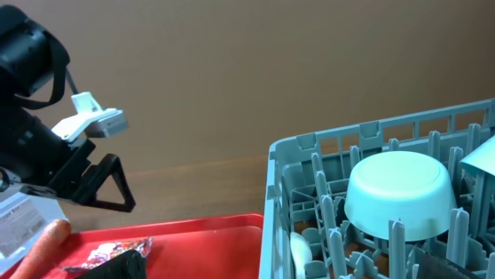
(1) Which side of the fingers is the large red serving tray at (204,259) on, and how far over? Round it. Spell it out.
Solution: ten centimetres left
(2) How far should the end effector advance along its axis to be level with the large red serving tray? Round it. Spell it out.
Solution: twenty-two centimetres
